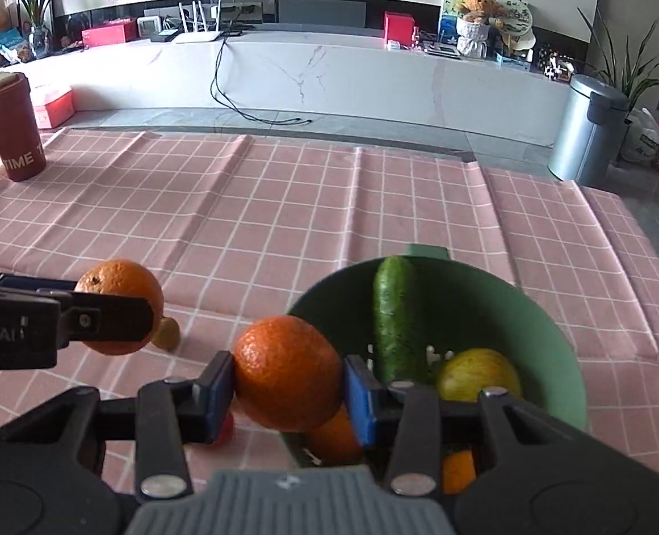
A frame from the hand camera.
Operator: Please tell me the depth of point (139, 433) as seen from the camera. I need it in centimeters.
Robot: The depth is 6.9cm.
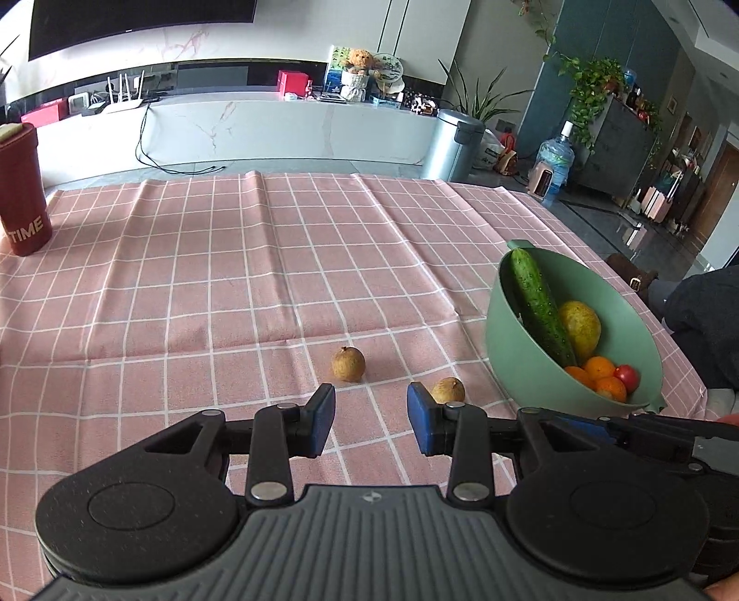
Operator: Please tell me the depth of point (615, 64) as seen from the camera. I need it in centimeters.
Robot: The depth is 162.4cm.
